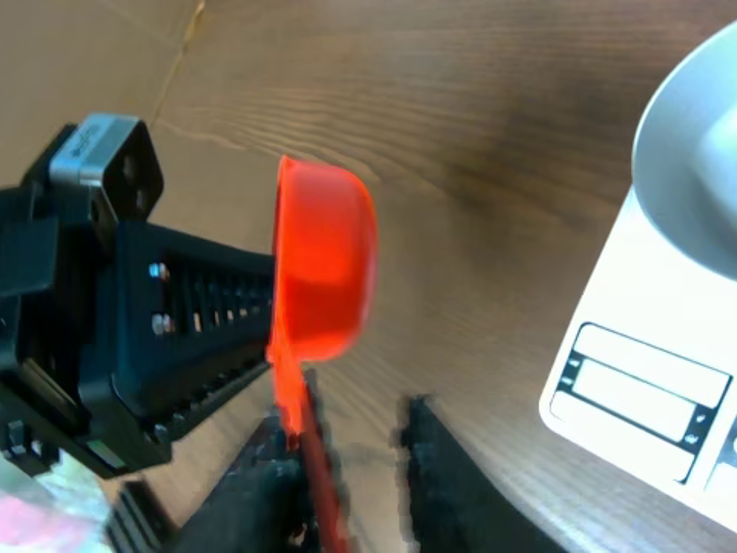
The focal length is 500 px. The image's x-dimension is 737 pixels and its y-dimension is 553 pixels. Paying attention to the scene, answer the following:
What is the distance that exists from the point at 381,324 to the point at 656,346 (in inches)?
7.32

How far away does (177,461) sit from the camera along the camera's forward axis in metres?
0.500

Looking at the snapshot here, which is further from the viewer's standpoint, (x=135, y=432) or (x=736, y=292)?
(x=736, y=292)

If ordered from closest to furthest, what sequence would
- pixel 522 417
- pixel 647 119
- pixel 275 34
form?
pixel 647 119
pixel 522 417
pixel 275 34

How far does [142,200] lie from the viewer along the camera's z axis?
0.677ft

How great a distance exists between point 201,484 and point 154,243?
0.379 meters

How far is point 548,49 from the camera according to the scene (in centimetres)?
35.6

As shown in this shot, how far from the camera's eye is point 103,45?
0.686m

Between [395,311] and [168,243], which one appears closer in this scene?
[168,243]

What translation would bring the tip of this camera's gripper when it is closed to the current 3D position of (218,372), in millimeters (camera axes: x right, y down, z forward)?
(-41, -3, 63)

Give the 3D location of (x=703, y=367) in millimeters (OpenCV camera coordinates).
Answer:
(153, 42, 238)

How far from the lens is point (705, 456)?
0.234m

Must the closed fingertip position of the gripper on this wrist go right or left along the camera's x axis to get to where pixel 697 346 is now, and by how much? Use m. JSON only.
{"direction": "right", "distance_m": 0.160}

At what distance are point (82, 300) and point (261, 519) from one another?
106 mm

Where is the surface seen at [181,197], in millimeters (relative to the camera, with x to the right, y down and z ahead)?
(-245, -104, 636)

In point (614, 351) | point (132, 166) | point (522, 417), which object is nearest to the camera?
point (132, 166)

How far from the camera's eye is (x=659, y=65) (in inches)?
12.10

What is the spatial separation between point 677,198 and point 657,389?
0.091 meters

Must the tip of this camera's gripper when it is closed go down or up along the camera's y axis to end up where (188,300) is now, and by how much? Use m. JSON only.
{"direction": "up", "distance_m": 0.026}

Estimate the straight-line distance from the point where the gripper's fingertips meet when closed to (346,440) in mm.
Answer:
297

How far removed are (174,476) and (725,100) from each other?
0.528 meters

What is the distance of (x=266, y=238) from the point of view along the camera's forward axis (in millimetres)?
503

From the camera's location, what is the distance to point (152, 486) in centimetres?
51.6

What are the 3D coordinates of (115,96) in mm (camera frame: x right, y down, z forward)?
(-379, -271, 716)

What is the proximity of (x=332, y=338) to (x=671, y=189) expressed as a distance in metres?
0.171

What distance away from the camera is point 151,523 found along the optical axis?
1.556 feet
